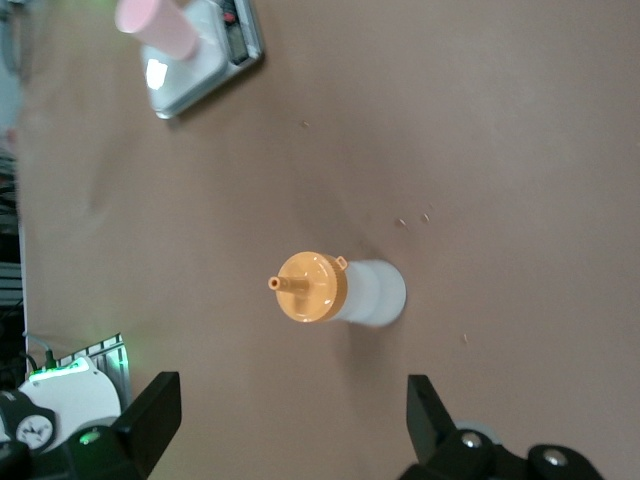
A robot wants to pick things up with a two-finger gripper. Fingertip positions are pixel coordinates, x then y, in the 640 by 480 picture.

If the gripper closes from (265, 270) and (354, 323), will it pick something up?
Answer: Yes

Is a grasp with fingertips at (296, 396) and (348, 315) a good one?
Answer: No

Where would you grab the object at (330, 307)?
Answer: [[287, 333], [336, 240]]

